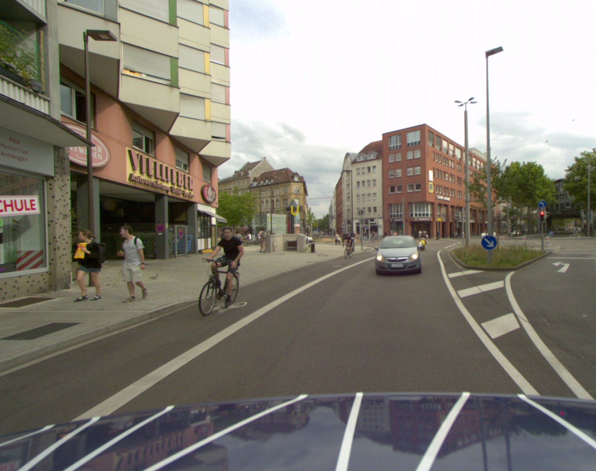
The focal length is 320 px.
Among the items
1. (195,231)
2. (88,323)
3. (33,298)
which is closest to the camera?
(88,323)

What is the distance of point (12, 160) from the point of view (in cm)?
844

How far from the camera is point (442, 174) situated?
203 feet

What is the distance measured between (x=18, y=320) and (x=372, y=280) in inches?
346

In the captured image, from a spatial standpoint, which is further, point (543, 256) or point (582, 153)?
point (582, 153)

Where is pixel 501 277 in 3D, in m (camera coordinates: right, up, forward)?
(7.26, -1.52, 9.98)

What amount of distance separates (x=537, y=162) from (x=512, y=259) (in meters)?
59.4

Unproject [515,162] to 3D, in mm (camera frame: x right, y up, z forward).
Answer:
(44667, 14891, 56943)

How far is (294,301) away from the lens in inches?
329

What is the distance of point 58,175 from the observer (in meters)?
9.65

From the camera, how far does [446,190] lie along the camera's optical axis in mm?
63452

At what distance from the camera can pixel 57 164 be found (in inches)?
380

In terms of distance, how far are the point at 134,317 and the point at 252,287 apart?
4.28 meters

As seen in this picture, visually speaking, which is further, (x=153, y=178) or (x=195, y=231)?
(x=195, y=231)

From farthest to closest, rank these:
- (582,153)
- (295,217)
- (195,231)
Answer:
1. (582,153)
2. (295,217)
3. (195,231)

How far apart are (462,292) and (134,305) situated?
8.20 m

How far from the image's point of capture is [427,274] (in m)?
11.5

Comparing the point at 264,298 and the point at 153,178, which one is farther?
the point at 153,178

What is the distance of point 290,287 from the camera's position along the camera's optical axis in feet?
34.8

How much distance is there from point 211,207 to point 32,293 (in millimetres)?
17944

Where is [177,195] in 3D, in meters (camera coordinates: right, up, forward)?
(-6.35, 2.22, 19.37)

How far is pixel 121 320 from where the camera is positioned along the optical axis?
7139 millimetres

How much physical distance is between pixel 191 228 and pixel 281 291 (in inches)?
577
